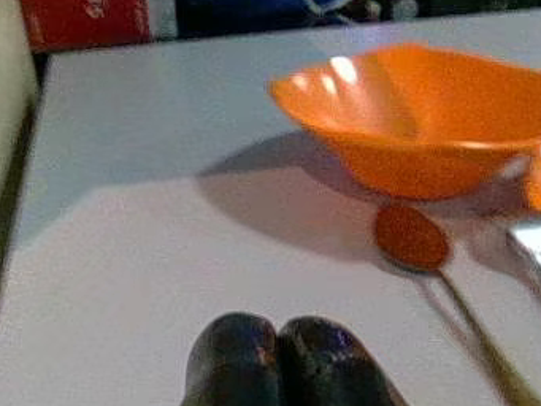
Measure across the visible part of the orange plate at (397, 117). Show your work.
Actual span ≈ 17.0 cm
Opposite edges: (270, 92), (538, 145)
Span in the image = √((538 - 270)² + (145 - 92)²) = 273 px
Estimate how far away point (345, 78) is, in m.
0.48
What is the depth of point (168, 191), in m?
0.44
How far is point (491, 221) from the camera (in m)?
0.37
